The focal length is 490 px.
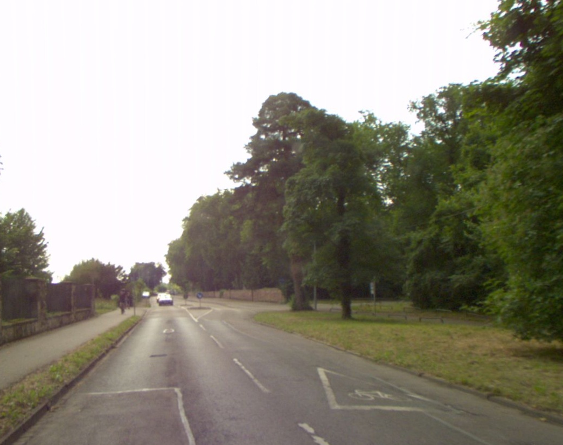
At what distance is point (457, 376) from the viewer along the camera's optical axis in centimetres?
991

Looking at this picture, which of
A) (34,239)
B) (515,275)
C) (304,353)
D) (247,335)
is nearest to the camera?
(515,275)

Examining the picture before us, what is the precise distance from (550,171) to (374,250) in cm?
1545

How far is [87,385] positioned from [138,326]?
15.4m

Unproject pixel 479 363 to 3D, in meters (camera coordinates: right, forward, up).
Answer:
(3.87, 11.00, -2.95)

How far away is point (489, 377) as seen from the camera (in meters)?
9.55

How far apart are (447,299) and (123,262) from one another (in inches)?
1326

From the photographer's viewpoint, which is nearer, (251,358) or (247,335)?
(251,358)

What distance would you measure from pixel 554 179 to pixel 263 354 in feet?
24.3

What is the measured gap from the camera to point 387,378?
1038 cm

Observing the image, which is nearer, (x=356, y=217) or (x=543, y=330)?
(x=543, y=330)

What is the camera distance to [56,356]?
11.5 metres

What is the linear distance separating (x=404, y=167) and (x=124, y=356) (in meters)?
46.5

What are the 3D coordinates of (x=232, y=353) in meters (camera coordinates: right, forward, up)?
(-1.44, 13.29, -3.60)

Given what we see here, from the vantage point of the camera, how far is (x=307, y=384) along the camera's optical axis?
29.6 feet

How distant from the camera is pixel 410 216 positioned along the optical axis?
67950mm

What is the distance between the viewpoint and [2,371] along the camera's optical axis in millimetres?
8910

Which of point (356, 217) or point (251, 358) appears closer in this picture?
point (251, 358)

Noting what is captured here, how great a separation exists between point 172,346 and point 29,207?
2833cm

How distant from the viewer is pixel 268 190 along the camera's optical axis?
1489 inches

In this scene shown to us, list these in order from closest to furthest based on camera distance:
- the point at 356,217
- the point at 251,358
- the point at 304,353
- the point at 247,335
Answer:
the point at 251,358 → the point at 304,353 → the point at 247,335 → the point at 356,217

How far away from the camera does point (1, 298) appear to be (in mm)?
12488

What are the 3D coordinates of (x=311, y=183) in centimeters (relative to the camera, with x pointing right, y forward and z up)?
(110, 2613, 185)
